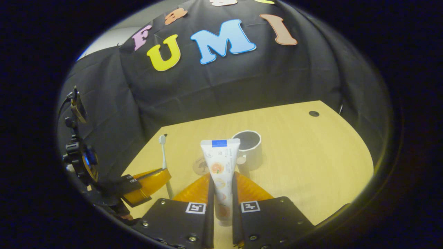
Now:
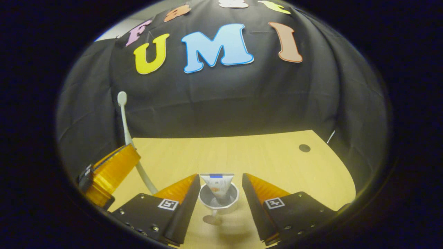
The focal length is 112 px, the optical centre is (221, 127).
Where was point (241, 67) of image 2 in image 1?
[248, 54]
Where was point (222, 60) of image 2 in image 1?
[230, 50]
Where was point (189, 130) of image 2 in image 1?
[213, 111]
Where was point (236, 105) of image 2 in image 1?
[250, 85]
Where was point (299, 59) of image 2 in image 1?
[295, 42]
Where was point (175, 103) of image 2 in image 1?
[197, 90]
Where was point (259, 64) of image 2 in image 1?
[261, 50]
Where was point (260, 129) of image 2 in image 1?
[274, 103]
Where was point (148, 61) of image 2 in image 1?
[164, 59]
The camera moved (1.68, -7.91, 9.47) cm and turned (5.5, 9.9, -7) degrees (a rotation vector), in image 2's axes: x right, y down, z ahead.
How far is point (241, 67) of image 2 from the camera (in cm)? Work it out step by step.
In image 1: (248, 54)
Lens distortion: too large to triangulate
Depth by eye ≈ 43.5 cm
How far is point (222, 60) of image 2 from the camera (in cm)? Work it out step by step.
In image 1: (230, 50)
Lens distortion: too large to triangulate
Depth by eye ≈ 42.6 cm
